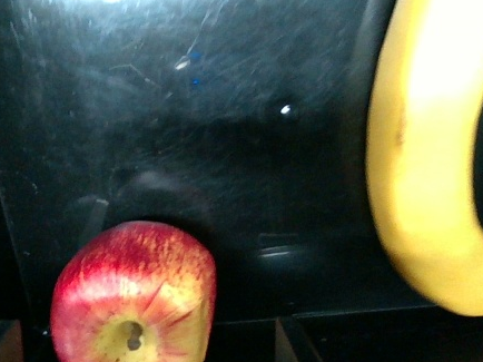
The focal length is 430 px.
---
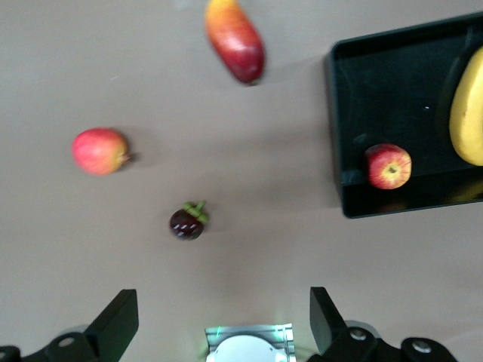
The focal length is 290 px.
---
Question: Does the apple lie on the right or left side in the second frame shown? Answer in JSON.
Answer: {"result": "right"}

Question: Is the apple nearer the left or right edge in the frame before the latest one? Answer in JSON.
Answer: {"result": "left"}

